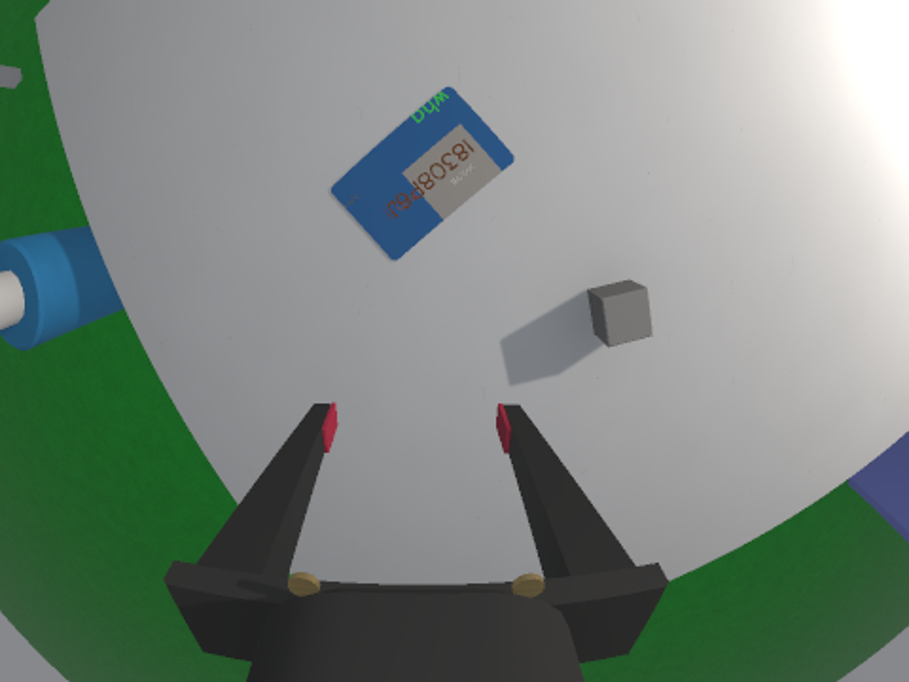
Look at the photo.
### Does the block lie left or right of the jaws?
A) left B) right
B

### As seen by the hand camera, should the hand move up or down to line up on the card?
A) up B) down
A

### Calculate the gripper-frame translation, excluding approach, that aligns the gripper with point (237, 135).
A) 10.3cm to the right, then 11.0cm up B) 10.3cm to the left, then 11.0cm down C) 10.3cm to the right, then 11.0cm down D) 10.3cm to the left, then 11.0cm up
D

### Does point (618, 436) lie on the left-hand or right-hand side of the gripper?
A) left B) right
B

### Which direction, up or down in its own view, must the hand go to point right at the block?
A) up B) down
A

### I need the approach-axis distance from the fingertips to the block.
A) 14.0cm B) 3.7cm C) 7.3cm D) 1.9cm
C

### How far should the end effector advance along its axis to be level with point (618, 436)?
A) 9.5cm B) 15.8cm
A

